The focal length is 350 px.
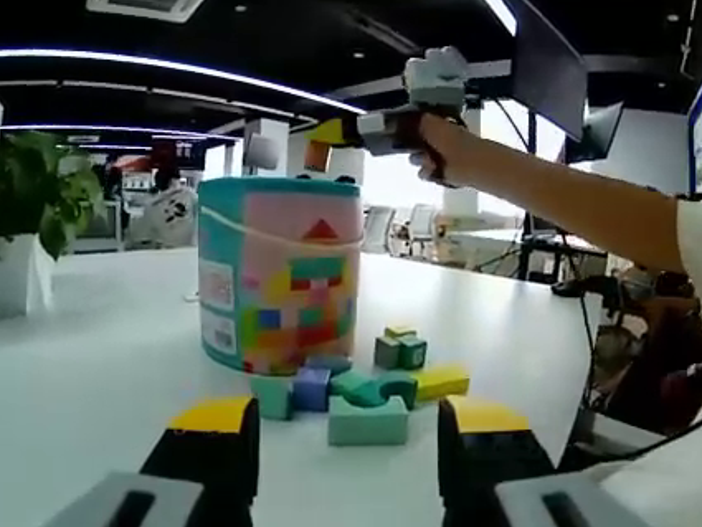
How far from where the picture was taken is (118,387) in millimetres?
273

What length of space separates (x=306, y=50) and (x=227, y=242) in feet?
14.047

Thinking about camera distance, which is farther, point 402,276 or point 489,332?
point 402,276

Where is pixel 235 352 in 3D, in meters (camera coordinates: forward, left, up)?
(0.346, 0.121, -0.095)

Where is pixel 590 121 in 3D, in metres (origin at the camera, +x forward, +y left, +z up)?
(1.543, -1.391, 0.798)

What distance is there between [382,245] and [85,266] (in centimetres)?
277.0

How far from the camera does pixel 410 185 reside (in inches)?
200.08

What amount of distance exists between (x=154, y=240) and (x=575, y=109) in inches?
111.94

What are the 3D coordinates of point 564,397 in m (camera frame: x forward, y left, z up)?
(0.302, -0.227, -0.144)

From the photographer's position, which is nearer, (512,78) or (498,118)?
(512,78)

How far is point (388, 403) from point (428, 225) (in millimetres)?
4476

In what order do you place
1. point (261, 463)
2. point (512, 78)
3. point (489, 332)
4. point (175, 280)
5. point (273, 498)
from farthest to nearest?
point (512, 78) → point (175, 280) → point (489, 332) → point (261, 463) → point (273, 498)

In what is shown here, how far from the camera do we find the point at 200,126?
578.5 cm

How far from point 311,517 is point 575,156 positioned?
6.818 feet

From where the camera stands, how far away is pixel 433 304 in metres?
0.646

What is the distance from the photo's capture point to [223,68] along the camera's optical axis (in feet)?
11.846

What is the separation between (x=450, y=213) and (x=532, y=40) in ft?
13.240

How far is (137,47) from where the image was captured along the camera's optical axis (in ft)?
9.471

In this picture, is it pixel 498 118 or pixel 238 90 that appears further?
pixel 238 90

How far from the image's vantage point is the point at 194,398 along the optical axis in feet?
0.932

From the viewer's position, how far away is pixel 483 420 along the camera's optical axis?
0.307 ft

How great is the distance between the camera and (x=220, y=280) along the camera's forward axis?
13.29 inches

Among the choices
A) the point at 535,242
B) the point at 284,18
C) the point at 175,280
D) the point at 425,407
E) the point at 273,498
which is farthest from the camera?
the point at 284,18
